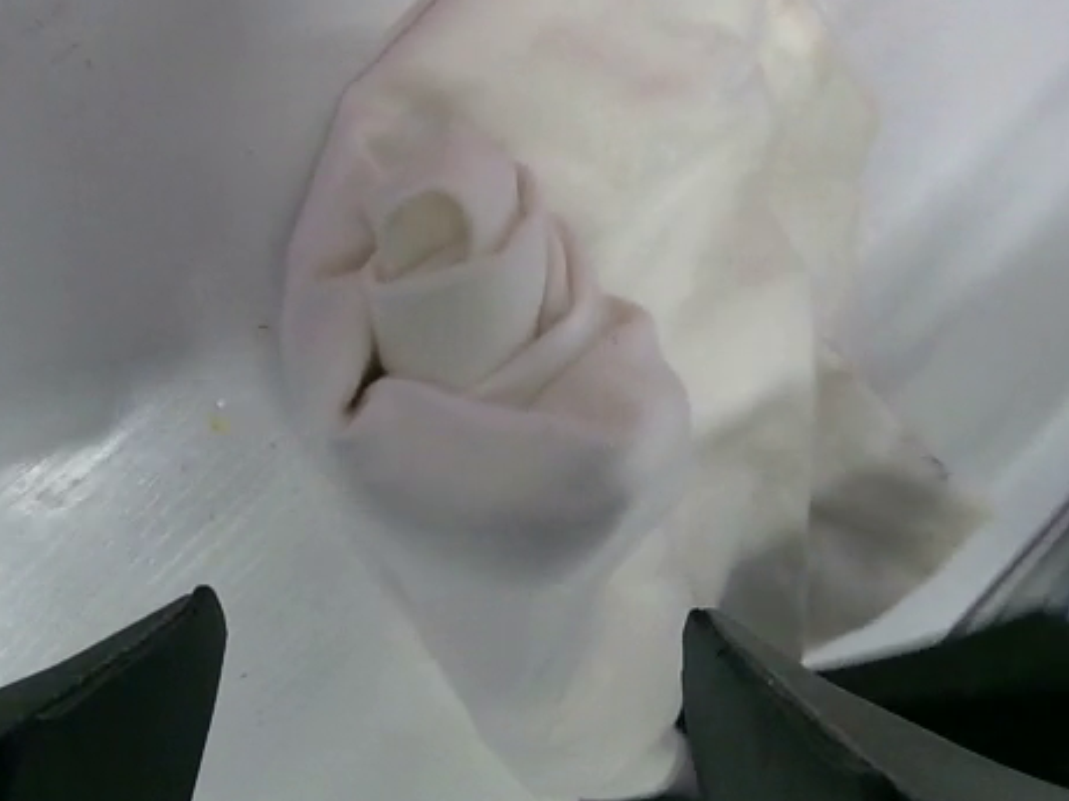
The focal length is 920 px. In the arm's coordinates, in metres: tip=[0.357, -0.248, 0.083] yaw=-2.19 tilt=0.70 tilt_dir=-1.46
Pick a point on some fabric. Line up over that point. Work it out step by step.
Fabric: pixel (592, 136)
Where the gripper would land: (295, 477)
Gap right in the picture ~ 0.073 m
Gap up in the picture ~ 0.070 m
Picture right, in the arm's axes = (cos(yaw), sin(yaw)) = (cos(-2.19), sin(-2.19)) = (-0.580, -0.814)
Picture up, in the arm's axes = (-sin(yaw), cos(yaw)) = (0.814, -0.580)
Move = gap right * picture right + gap up * picture up = 0.073 * (-0.580, -0.814) + 0.070 * (0.814, -0.580) = (0.015, -0.100) m
New position = tip + move = (0.357, -0.248) + (0.015, -0.100) = (0.372, -0.348) m
Length of the move = sqrt(0.015**2 + (-0.100)**2) = 0.101 m
Already lined up (within 0.02 m)? 0.101 >= 0.02, so no
